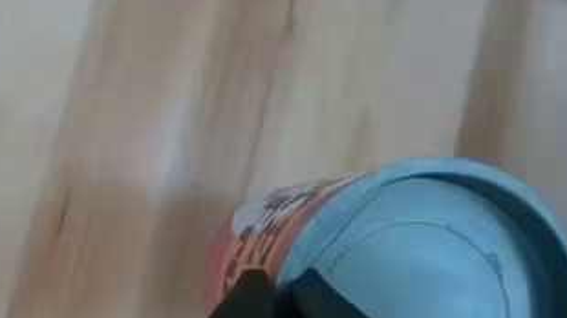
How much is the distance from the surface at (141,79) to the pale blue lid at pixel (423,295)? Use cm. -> 13.9
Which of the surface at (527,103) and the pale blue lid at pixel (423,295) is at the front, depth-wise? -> pale blue lid at pixel (423,295)
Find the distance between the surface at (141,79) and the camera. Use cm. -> 22.0
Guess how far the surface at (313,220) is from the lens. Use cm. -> 10.6
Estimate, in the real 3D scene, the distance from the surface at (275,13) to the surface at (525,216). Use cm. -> 14.8
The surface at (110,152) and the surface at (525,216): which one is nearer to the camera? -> surface at (525,216)
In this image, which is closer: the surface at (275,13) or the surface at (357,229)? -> surface at (357,229)
